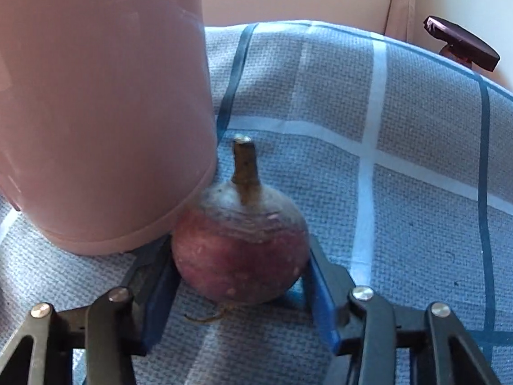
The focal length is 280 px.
width (the reddish round beet):
4.4 cm.
nearer item, the reddish round beet vs the blue checked cloth:
The reddish round beet.
